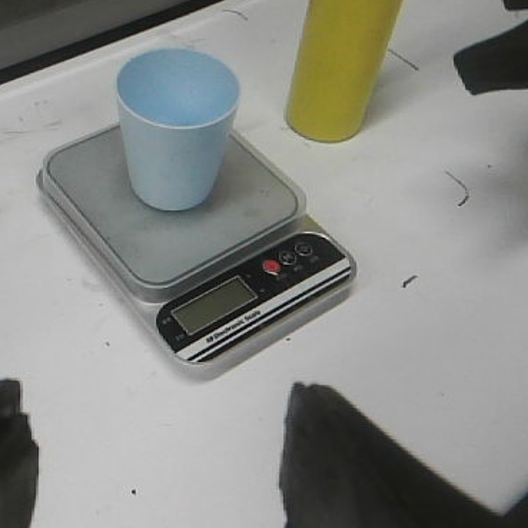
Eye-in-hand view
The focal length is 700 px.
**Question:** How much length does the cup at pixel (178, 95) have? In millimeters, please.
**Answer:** Approximately 100 mm.

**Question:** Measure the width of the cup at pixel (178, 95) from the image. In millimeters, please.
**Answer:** Approximately 65 mm.

